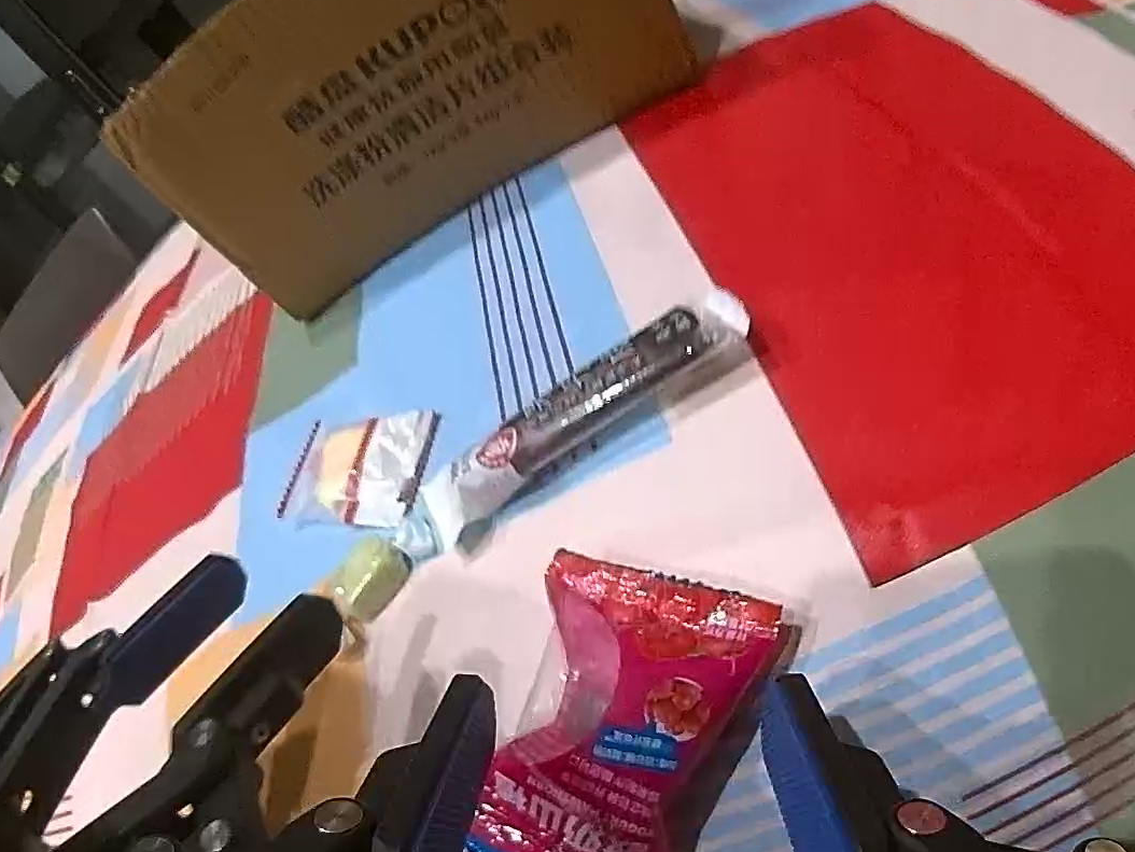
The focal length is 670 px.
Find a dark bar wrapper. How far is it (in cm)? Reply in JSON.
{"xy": [681, 339], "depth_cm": 17.4}
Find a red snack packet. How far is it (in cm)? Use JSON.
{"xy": [662, 655], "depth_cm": 13.5}
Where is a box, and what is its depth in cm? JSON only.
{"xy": [477, 18], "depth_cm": 20.6}
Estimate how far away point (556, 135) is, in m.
0.27
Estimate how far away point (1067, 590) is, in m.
0.12
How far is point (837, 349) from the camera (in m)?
0.17
